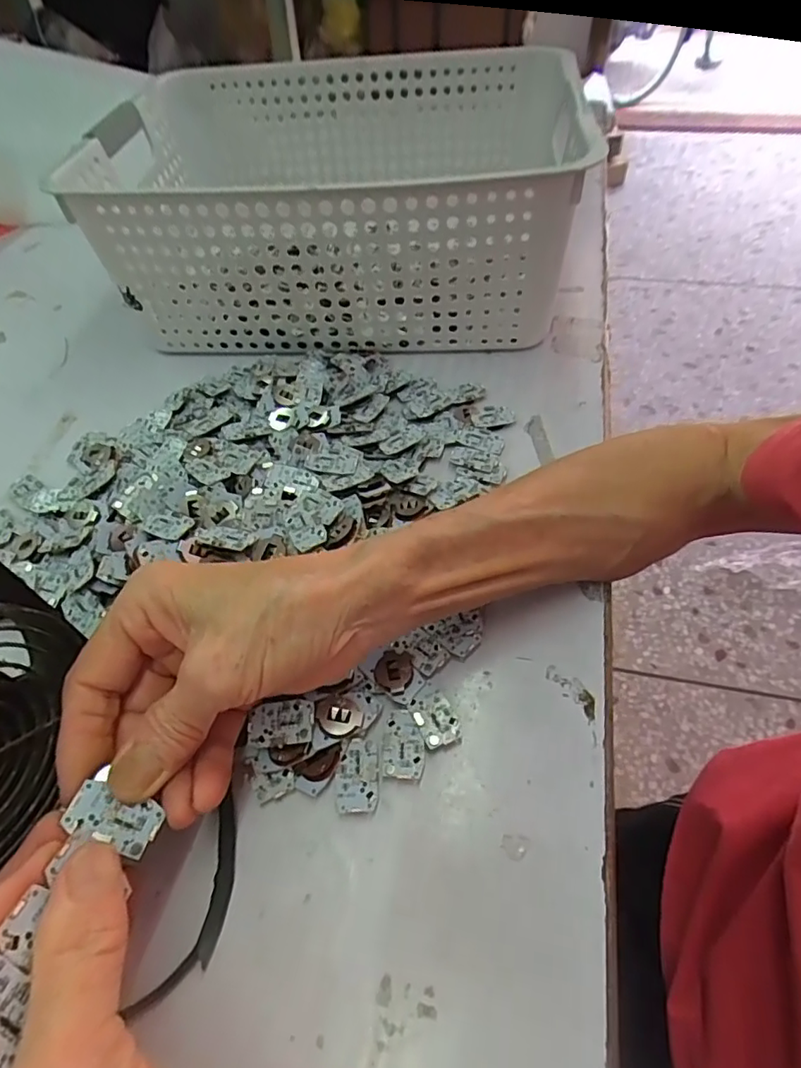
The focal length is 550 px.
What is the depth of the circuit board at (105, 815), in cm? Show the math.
Endpoints: (69, 803), (155, 838)
Real size ≈ 3.2 cm
Size in the image = √((155 - 69)² + (838 - 803)²) = 93 px
Depth = focal length × real size / size in the image = 550 × 3.2 / 93 = 18.9 cm
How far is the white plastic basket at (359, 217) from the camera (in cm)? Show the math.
Endpoints: (53, 171), (598, 164)
Real size ≈ 44.1 cm
Size in the image = √((598 - 53)² + (171 - 164)²) = 545 px
Depth = focal length × real size / size in the image = 550 × 44.1 / 545 = 44.5 cm
